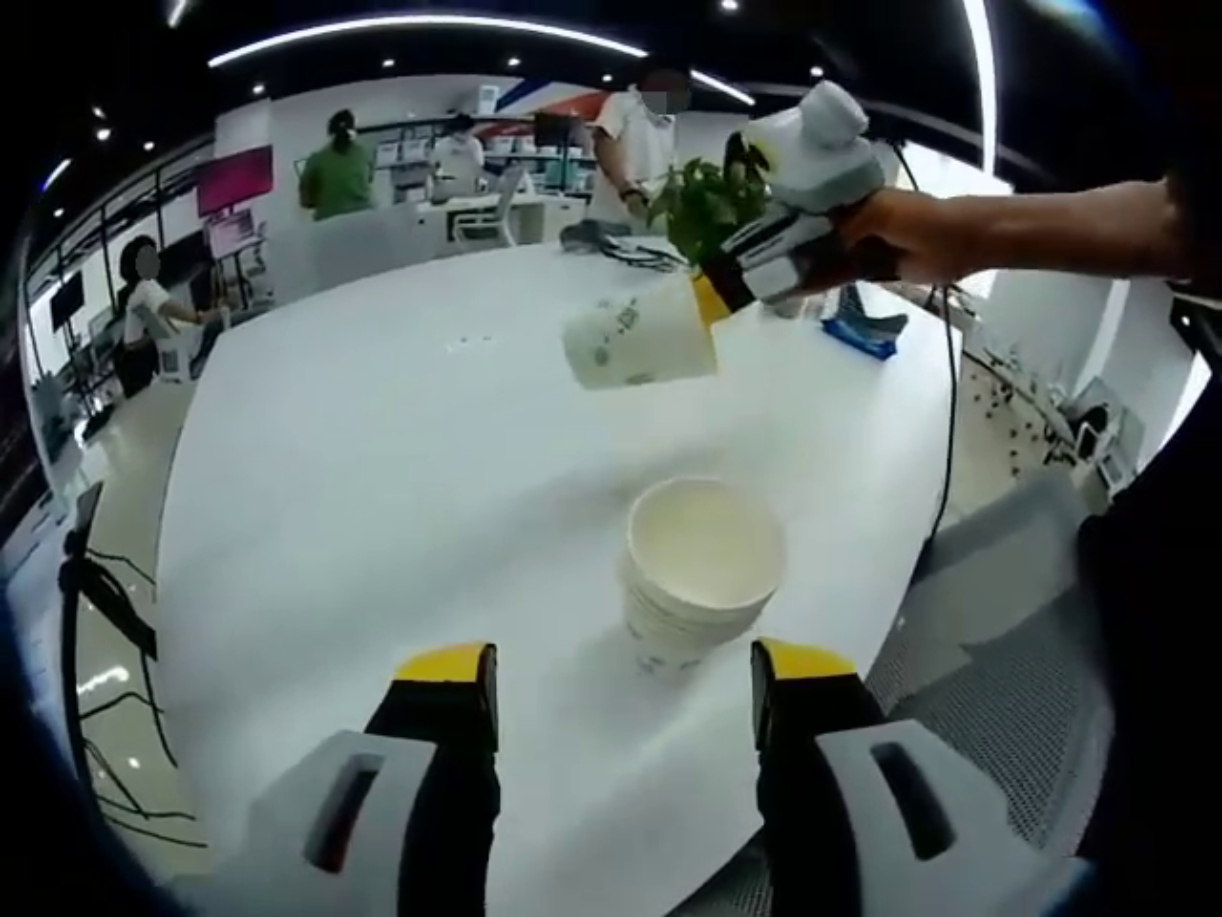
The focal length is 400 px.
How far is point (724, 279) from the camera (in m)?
0.228
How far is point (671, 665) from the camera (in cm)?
22.5
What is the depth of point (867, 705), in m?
0.061
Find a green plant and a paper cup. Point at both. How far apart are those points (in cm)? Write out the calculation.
Green plant: pixel (707, 205), depth: about 69.2 cm
Paper cup: pixel (642, 339), depth: about 23.2 cm
Offset in the image plane: about 47.2 cm
Depth offset = 69.2 - 23.2 = 46.0 cm
Total distance = sqrt(offset in the image plane^2 + depth offset^2) = sqrt(47.2^2 + 46.0^2) = 65.9 cm
